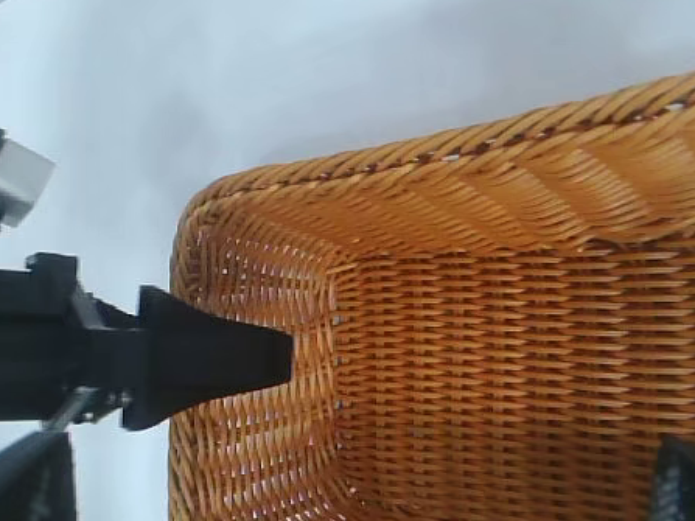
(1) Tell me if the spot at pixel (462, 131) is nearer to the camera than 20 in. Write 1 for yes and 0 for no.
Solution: 1
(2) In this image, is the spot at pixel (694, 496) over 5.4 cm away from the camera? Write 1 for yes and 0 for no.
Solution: 1
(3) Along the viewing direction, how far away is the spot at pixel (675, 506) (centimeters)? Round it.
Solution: Close to 11 cm.
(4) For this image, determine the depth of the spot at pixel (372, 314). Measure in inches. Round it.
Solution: Roughly 15 in from the viewpoint.
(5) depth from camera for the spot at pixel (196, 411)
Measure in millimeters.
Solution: Somewhere near 360 mm.
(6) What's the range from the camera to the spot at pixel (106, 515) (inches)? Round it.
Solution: Approximately 21 in.
